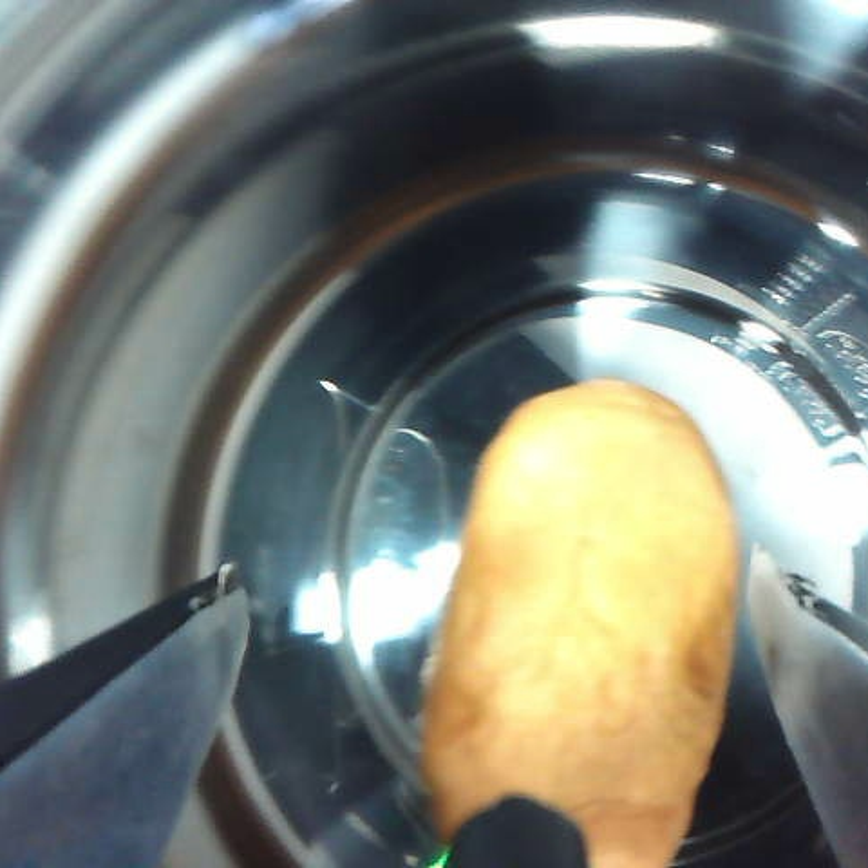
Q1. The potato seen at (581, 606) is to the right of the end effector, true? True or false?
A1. True

